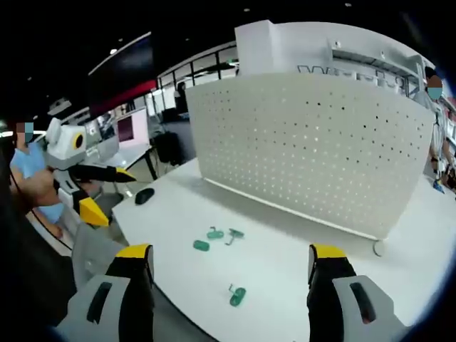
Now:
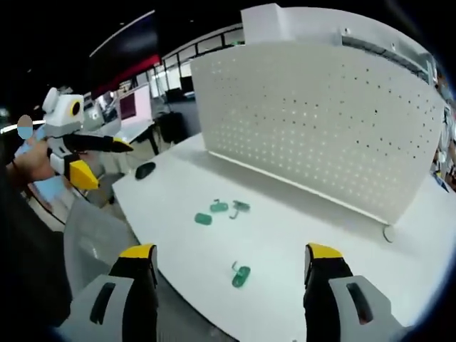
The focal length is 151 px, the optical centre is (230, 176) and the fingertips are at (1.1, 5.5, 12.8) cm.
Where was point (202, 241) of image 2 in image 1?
[200, 267]
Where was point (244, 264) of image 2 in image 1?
[239, 286]
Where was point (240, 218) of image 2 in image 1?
[235, 244]
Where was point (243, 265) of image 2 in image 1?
[239, 287]
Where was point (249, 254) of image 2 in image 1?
[244, 276]
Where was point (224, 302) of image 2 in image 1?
[222, 319]
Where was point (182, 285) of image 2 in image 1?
[181, 300]
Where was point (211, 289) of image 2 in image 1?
[211, 308]
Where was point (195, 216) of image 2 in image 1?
[193, 242]
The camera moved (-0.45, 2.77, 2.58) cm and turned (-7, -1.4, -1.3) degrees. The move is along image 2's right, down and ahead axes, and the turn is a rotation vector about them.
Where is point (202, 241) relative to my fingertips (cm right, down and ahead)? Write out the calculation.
In image 1: (200, 267)
Lens distortion: too large to triangulate
Estimated depth: about 29.2 cm
Right of the camera: about -5.9 cm
Down from the camera: about 13.7 cm
From the fingertips = (right, down, depth) - fingertips = (-5.9, 13.7, 29.2) - (1.1, 5.5, 12.8) = (-7.0, 8.2, 16.4) cm
Would the fingertips close on that exact spot? no
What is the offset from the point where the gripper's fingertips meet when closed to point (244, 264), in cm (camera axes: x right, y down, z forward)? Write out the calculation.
In image 1: (239, 286)
Lens distortion: too large to triangulate
Estimated depth: about 24.5 cm
Right of the camera: about 2.5 cm
Down from the camera: about 16.3 cm
From the fingertips = (right, down, depth) - fingertips = (2.5, 16.3, 24.5) - (1.1, 5.5, 12.8) = (1.4, 10.8, 11.7) cm
Would the fingertips close on that exact spot? no
